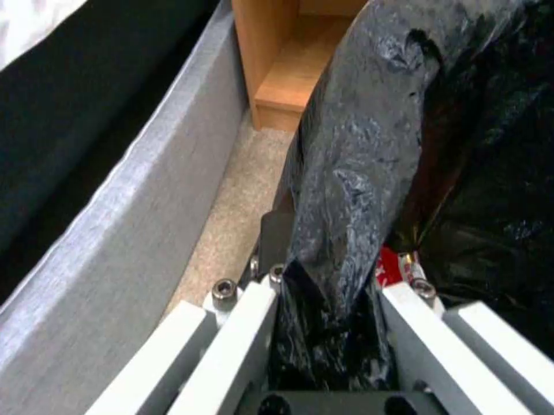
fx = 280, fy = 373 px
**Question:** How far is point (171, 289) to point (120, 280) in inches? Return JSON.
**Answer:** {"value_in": 4}

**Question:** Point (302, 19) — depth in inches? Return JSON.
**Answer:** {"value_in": 29}

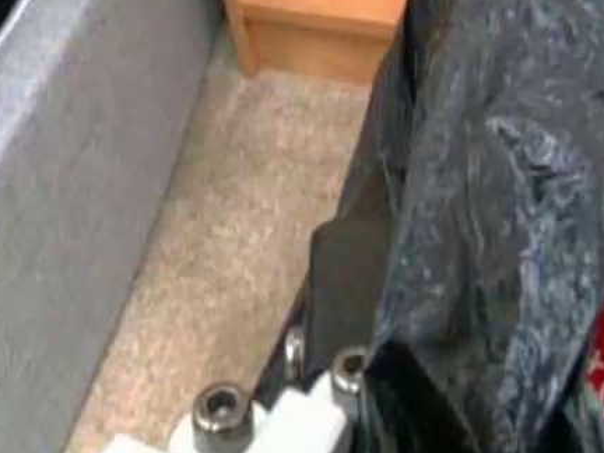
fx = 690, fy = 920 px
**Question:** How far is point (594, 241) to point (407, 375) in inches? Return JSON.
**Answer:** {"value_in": 1}

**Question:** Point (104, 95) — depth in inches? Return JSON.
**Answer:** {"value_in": 20}

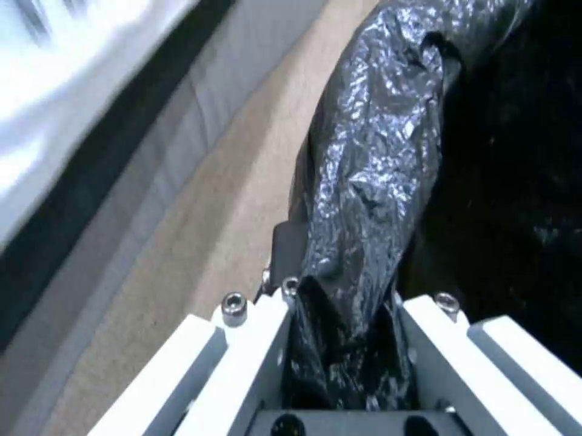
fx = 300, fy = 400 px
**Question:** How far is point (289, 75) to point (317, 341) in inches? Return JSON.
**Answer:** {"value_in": 26}

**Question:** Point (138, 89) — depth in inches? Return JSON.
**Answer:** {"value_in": 14}

